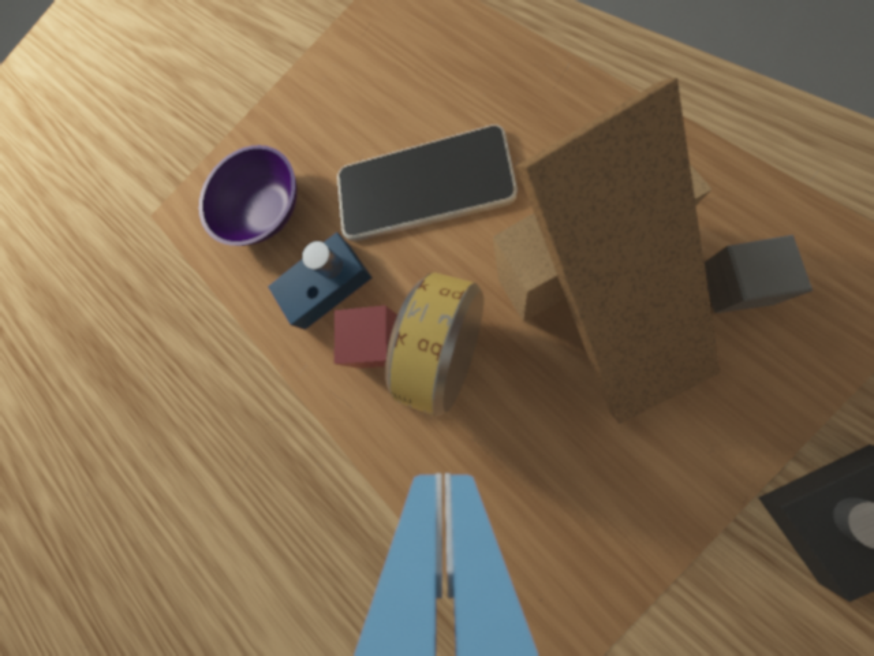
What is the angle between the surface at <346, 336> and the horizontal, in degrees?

0 deg.

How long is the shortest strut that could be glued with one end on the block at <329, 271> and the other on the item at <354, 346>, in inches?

0.9in.

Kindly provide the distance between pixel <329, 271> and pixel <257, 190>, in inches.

5.3in.

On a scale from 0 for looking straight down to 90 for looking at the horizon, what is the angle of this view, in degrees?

16 deg.

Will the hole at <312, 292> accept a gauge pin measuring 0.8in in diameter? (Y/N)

N.

